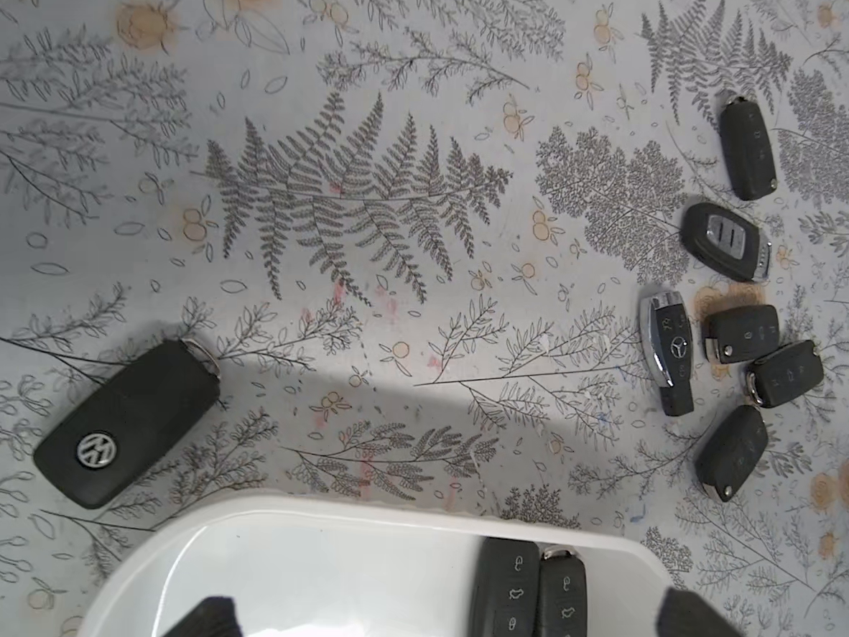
From the spot where the gripper fingertips meet, where is the VW key? I want three numbers in meters, along the camera axes x right, y down, z forward.
Answer: (-0.121, -0.019, 0.093)
